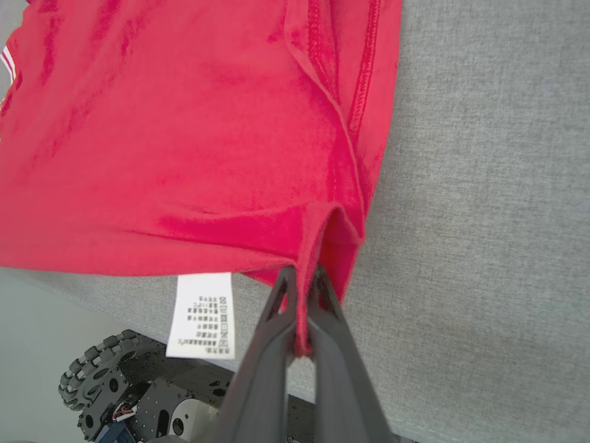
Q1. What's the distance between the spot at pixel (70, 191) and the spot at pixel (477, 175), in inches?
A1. Taking depth into account, the spot at pixel (70, 191) and the spot at pixel (477, 175) are 11.4 inches apart.

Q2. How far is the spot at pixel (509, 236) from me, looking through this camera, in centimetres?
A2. The spot at pixel (509, 236) appears at a camera distance of 14.3 centimetres.

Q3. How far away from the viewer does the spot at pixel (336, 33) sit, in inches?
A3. In camera coordinates, the spot at pixel (336, 33) has a depth of 7.3 inches.

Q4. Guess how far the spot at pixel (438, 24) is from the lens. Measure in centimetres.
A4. In this image, the depth of the spot at pixel (438, 24) is roughly 17.2 centimetres.

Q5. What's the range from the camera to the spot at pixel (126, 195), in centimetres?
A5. The distance between the lens and the spot at pixel (126, 195) is 22.4 centimetres.

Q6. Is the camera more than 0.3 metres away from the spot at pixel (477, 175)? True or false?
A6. false

